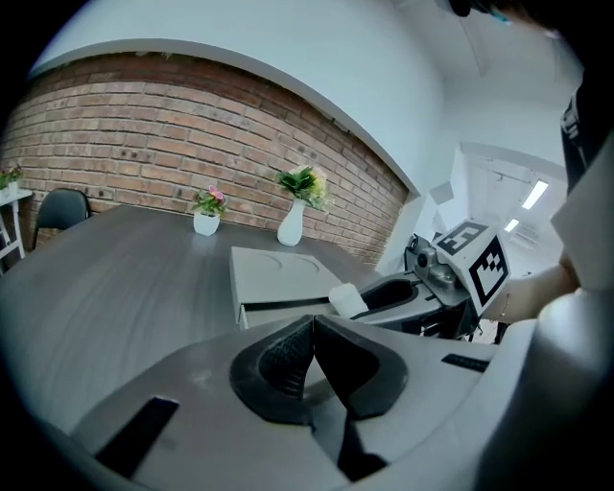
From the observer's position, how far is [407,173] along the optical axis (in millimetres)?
897

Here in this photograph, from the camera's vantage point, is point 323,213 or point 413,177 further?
point 413,177

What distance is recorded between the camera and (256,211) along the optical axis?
663mm

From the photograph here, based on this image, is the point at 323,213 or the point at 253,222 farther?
the point at 323,213

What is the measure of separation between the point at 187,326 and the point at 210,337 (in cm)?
3.7

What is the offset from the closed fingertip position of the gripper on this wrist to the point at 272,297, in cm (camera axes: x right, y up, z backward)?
(-6.4, -2.8, -10.0)

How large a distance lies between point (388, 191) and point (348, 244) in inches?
21.92

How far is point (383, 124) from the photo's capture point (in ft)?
2.109

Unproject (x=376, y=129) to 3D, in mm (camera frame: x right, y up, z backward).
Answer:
(371, 642, -638)

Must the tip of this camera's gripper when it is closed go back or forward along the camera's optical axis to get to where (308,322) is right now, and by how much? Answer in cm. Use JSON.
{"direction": "back", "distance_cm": 1.8}

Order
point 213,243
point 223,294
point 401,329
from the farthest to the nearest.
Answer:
point 213,243 → point 223,294 → point 401,329

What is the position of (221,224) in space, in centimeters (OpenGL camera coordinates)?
(-37.6, 8.5, -55.4)

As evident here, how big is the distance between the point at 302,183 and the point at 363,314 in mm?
485

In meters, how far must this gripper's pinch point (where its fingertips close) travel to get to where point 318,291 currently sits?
0.168

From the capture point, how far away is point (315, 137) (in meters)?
0.643

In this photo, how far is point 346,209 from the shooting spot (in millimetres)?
931

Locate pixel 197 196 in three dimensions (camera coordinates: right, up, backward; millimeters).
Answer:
(-476, 206, -504)

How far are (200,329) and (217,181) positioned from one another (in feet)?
1.932

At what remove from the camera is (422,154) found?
923 millimetres

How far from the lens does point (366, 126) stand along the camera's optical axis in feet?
1.979

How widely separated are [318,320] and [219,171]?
0.677 metres

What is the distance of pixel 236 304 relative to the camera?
188 millimetres

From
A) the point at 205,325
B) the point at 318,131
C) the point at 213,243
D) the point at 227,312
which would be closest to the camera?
the point at 205,325

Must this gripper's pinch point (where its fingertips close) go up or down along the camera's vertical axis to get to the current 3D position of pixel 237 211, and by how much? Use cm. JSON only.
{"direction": "up", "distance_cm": 20.8}

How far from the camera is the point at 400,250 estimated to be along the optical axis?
123.6 cm

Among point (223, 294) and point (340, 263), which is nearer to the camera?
point (223, 294)

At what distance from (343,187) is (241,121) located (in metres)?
0.652
